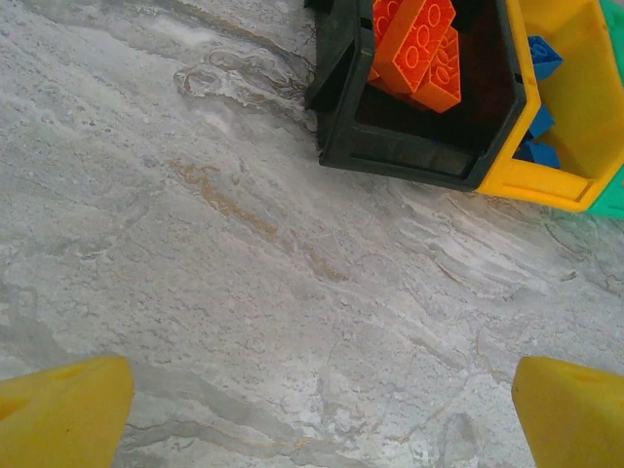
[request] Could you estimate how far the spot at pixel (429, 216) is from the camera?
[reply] The spot at pixel (429, 216) sits about 284 mm away.
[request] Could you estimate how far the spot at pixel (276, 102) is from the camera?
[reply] The spot at pixel (276, 102) sits about 256 mm away.
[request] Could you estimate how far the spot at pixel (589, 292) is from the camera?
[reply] The spot at pixel (589, 292) sits about 337 mm away.
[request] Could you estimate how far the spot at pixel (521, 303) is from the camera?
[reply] The spot at pixel (521, 303) sits about 300 mm away.
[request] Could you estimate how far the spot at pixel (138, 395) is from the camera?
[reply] The spot at pixel (138, 395) sits about 181 mm away.
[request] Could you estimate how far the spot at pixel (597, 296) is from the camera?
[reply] The spot at pixel (597, 296) sits about 340 mm away.
